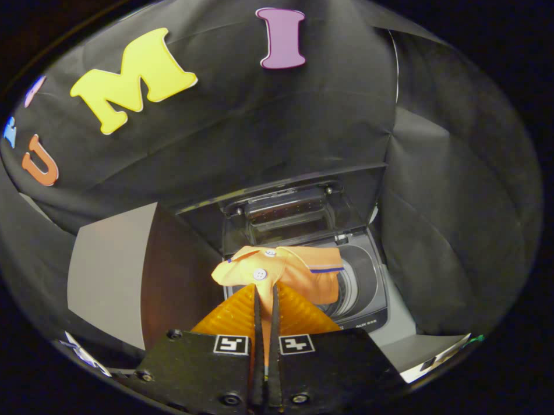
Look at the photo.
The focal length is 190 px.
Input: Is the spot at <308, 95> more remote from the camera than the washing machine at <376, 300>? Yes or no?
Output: yes
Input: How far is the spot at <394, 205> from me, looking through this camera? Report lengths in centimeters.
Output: 68.8
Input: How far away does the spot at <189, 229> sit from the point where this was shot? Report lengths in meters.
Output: 0.374
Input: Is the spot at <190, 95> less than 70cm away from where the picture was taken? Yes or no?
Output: yes
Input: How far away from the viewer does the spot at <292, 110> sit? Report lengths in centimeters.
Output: 56.7
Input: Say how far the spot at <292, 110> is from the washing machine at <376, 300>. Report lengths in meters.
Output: 0.692
